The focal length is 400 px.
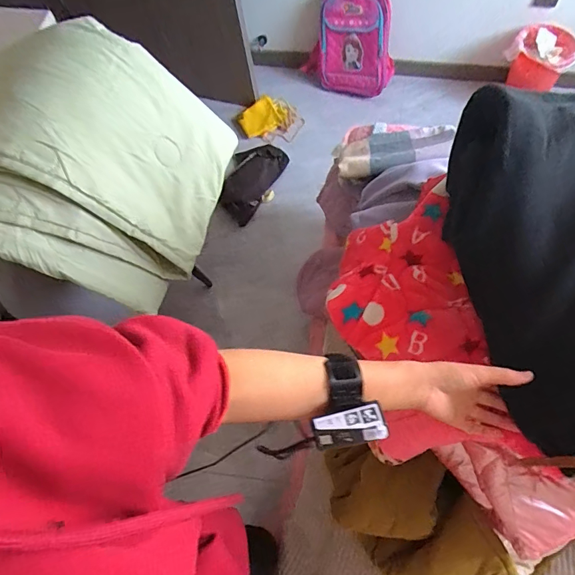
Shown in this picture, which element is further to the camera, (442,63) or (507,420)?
(442,63)

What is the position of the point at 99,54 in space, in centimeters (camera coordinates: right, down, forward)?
(-26.8, -33.3, 66.3)

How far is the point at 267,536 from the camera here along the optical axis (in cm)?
106.5

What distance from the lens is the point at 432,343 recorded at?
53.1cm

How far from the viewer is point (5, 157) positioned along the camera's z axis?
581 millimetres

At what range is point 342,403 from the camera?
38.4 centimetres

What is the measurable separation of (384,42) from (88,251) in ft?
5.516

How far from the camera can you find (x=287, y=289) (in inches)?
61.84

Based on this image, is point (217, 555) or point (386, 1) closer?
point (217, 555)

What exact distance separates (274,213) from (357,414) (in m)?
1.355

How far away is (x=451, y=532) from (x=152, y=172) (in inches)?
28.67

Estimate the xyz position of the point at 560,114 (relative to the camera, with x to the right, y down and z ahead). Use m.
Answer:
(0.324, -0.201, 0.472)

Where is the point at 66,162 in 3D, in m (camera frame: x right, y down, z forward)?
(-0.292, -0.162, 0.599)

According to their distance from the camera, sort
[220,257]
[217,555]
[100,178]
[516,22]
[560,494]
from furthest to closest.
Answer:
1. [516,22]
2. [220,257]
3. [100,178]
4. [560,494]
5. [217,555]

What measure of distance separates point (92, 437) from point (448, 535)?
571 mm

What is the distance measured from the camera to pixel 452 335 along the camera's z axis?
536 millimetres

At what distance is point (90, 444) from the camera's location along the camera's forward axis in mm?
238

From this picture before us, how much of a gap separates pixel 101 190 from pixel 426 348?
20.06 inches

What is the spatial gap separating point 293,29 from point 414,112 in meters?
0.627

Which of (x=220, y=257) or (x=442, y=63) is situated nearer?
(x=220, y=257)

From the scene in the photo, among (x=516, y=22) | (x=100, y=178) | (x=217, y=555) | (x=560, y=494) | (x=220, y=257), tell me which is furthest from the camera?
(x=516, y=22)

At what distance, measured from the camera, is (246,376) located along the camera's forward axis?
0.375 m

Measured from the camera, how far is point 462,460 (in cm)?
54.0
